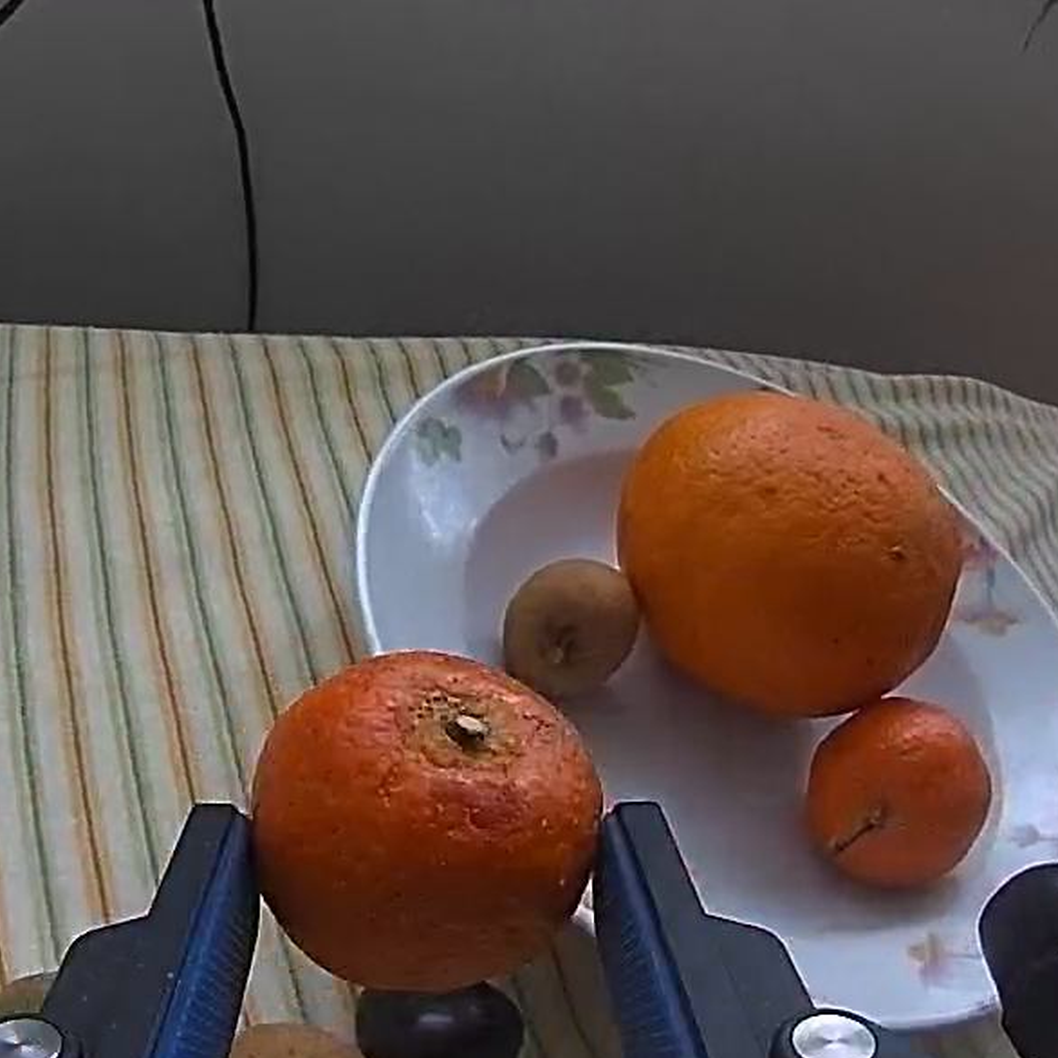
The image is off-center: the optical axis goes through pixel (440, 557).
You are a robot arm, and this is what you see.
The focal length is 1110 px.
quick one: x, y, z of the tangerine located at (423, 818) from the camera in cm? axes x right, y down, z forward. 0.0, 2.6, 10.7
What translation vector, in cm, points from the camera to the kiwi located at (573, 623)? Axes: x right, y down, z forward. 2.8, 1.4, 21.1
